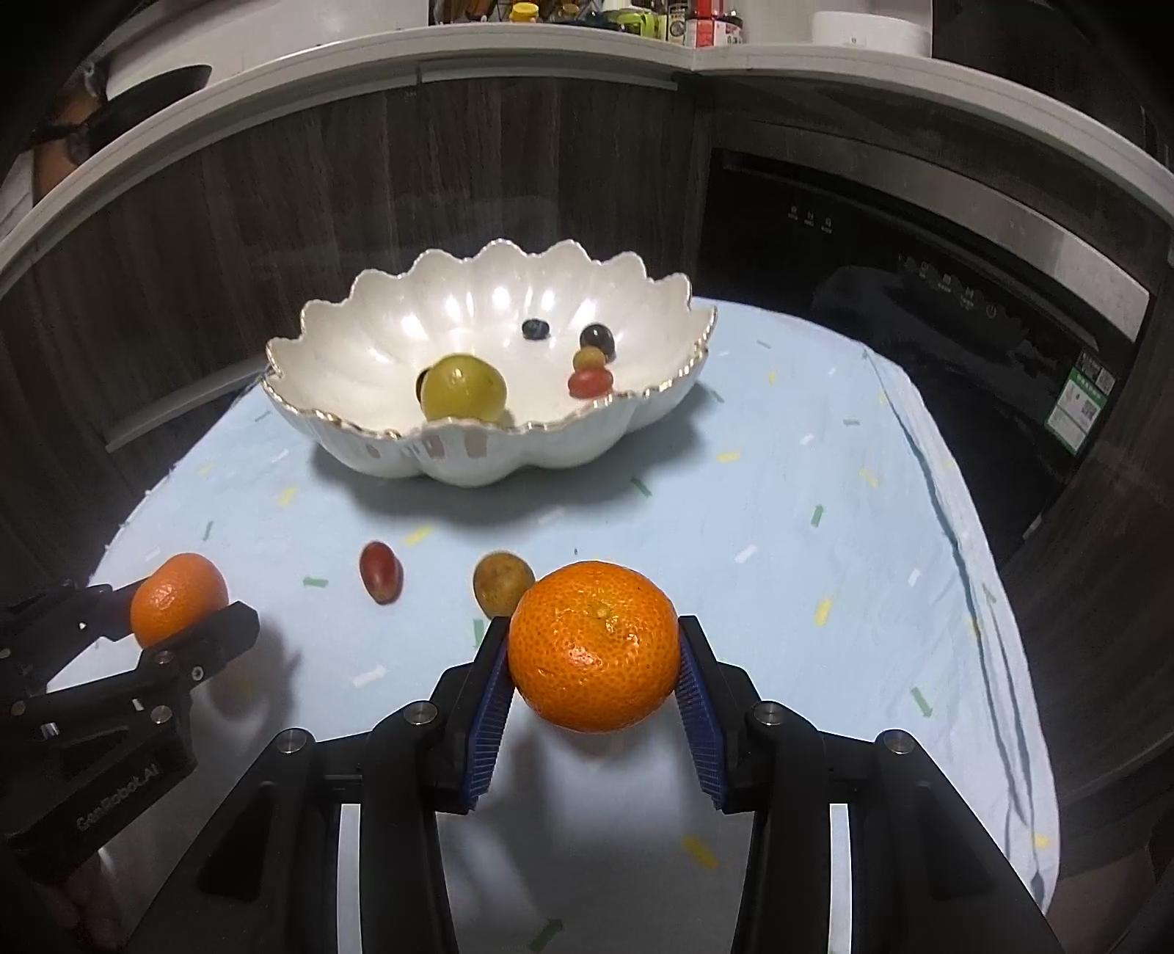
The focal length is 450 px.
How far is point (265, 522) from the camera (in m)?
0.209
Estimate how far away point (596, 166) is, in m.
0.495
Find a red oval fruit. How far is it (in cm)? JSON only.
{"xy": [381, 571], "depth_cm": 18.0}
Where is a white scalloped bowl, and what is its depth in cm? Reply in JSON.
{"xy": [340, 382], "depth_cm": 27.0}
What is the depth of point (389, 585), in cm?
18.0
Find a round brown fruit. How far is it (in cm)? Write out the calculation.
Pixel: (503, 574)
Edges: (481, 607), (517, 557)
Size in the image = √((517 − 481)² + (607 − 557)²) = 62 px
True size ≈ 2.5 cm
Depth = focal length × true size / size in the image = 450 × 2.5 / 62 = 18.1 cm
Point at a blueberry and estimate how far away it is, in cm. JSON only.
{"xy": [593, 336], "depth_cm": 30.5}
